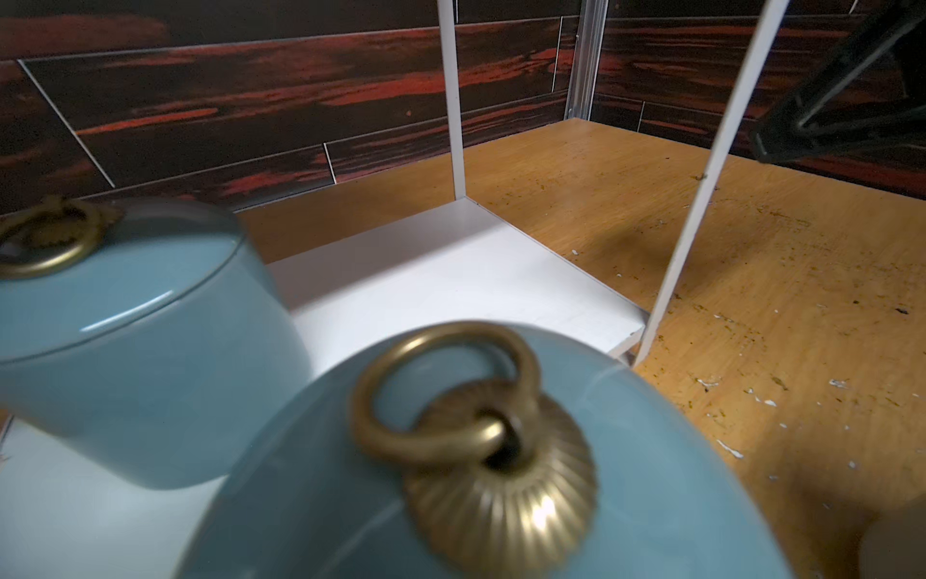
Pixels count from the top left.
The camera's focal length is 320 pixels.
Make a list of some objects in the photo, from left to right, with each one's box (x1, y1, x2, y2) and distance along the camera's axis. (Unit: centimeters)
1. blue ceramic jar: [0, 199, 310, 489], 9.0 cm
2. white shelf rack: [0, 0, 787, 579], 20.9 cm

